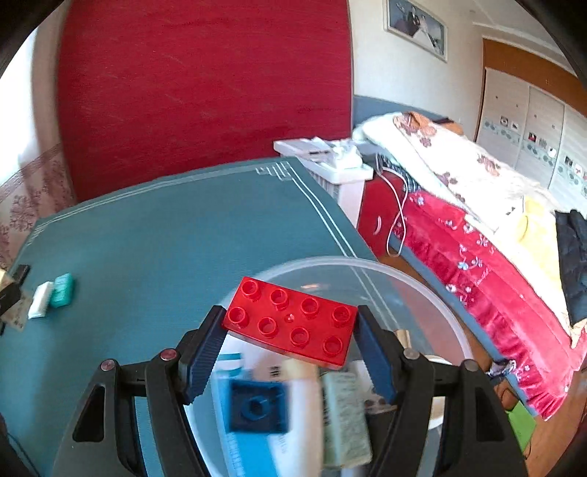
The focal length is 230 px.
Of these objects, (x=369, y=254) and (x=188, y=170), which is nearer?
(x=369, y=254)

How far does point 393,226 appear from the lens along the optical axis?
113.7cm

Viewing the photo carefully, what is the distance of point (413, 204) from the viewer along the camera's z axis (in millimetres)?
1099

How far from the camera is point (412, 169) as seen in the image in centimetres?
108.1

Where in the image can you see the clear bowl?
[422, 324]

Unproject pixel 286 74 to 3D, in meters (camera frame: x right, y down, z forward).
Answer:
(-0.012, -0.961, 0.947)

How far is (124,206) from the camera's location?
1.160 feet

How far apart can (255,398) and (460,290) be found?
1183 millimetres

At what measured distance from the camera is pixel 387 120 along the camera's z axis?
1.170 meters

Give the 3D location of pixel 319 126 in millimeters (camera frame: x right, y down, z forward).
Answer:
(188, -758, 1213)

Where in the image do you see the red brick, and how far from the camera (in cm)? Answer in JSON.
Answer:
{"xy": [292, 325], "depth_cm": 10.3}

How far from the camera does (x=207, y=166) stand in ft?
3.433

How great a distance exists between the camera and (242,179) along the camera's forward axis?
411 millimetres

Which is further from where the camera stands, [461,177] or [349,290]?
[461,177]

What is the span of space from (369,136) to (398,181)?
48.5 cm

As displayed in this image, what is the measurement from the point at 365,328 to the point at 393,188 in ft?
3.341

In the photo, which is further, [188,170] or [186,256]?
[188,170]

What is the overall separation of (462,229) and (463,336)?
1043 mm

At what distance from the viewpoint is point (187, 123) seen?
34.71 inches
